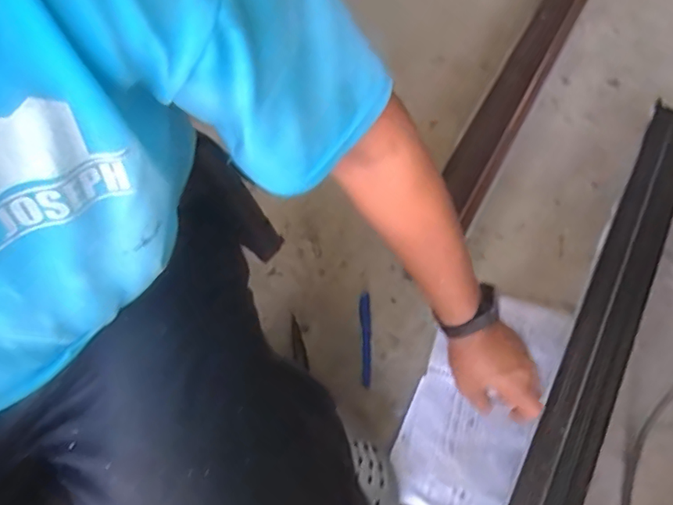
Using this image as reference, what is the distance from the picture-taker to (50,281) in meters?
0.303

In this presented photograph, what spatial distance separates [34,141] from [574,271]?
31.33 inches

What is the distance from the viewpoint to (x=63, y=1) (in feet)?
0.658

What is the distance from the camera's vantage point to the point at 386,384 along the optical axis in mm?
781

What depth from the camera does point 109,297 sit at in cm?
35.2

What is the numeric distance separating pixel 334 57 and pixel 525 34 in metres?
0.858

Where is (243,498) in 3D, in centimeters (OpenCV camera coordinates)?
(-4.8, 12.9, 28.6)

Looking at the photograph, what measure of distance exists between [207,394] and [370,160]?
8.47 inches

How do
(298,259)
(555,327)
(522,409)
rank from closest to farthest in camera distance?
1. (522,409)
2. (555,327)
3. (298,259)

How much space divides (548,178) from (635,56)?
357mm

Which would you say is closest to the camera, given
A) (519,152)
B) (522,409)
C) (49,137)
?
(49,137)

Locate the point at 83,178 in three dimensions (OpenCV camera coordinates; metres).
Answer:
(-0.122, -0.036, 0.267)

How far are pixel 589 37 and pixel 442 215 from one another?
2.799ft

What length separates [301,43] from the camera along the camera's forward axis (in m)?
0.292

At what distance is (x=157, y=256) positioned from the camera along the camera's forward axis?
353 mm

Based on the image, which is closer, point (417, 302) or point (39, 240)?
point (39, 240)

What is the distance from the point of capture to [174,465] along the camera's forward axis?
0.964 ft

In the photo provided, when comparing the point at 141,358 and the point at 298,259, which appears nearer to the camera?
the point at 141,358

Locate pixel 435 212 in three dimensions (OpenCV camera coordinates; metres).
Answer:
(0.083, -0.034, 0.446)

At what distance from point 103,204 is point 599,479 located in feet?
2.300

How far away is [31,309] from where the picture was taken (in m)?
0.311

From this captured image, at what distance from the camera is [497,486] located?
0.691 metres

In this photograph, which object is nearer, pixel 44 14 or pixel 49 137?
pixel 44 14
